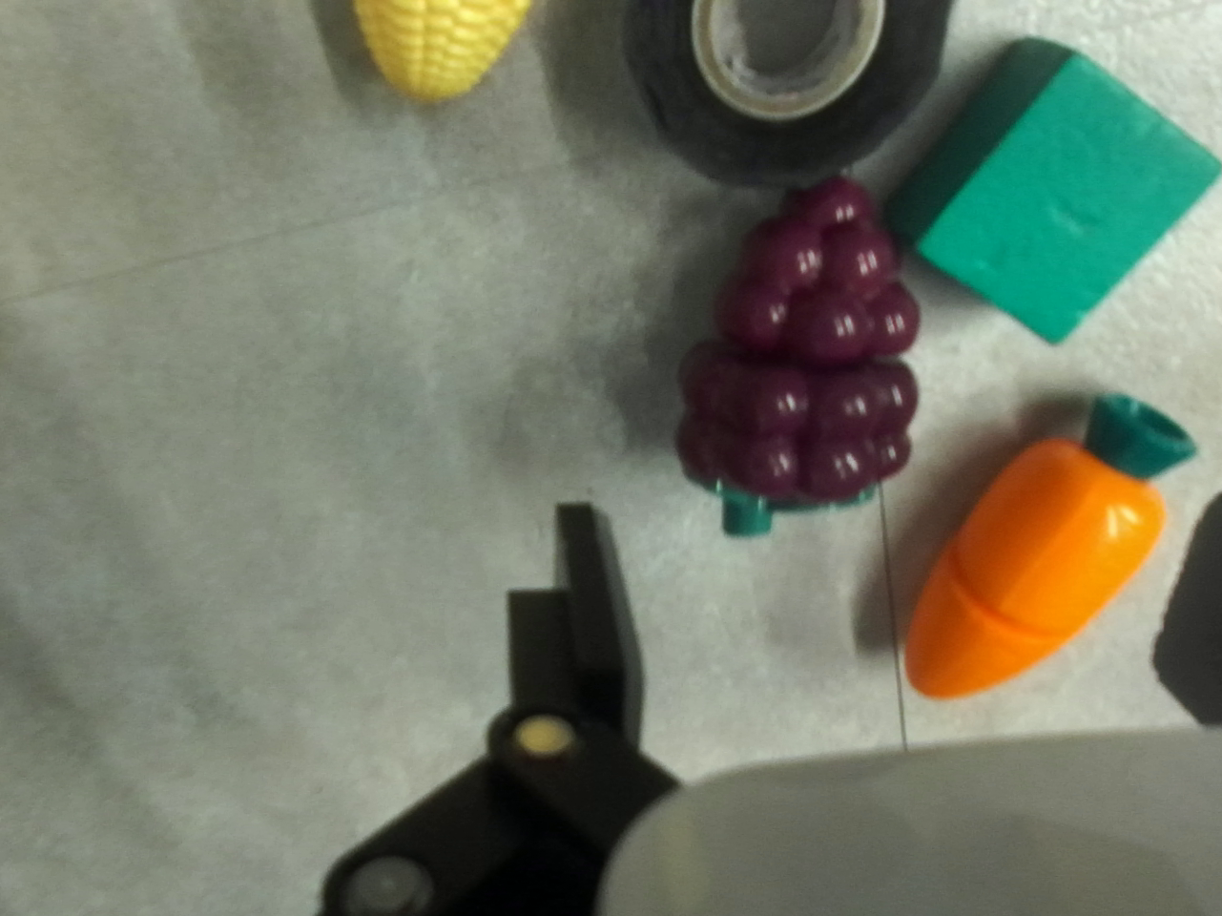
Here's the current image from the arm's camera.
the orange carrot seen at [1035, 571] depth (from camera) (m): 0.217
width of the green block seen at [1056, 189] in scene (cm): 4.3
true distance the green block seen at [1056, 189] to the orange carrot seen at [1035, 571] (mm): 79
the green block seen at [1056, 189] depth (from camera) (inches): 7.2
